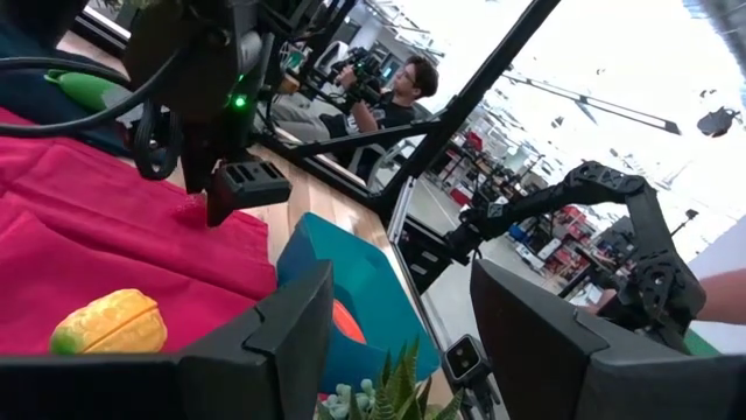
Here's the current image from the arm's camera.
Prompt: How far must I translate sideways so my jaws align with the red cloth at (99,237), in mm? Roughly is fine. Return JSON. Use signs: + is right.
Response: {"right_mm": -224}

Prompt: Robot, how far forward along the tool axis is the red cloth at (99,237) from your fingertips, in mm? Roughly is fine. Return JSON.
Response: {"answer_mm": 168}

